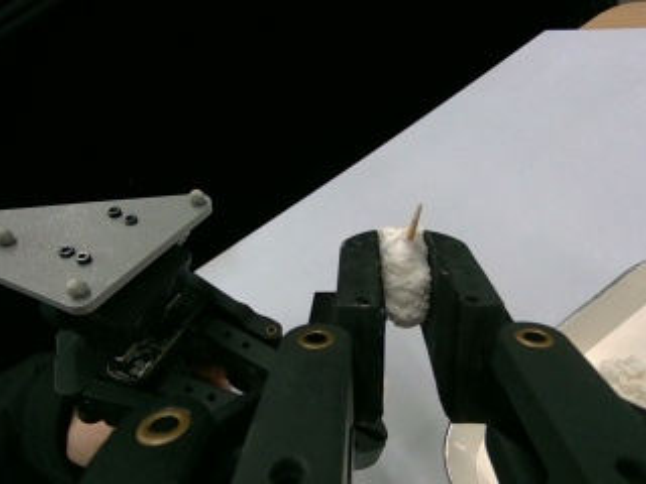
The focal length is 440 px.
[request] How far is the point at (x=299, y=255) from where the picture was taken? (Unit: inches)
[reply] 15.8 inches
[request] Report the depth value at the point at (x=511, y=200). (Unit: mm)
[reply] 300 millimetres
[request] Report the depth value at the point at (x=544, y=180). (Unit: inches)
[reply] 11.7 inches
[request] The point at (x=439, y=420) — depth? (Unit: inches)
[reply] 8.2 inches
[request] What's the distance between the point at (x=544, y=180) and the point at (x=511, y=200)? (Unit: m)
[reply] 0.027 metres
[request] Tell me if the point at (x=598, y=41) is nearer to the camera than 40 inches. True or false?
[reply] True
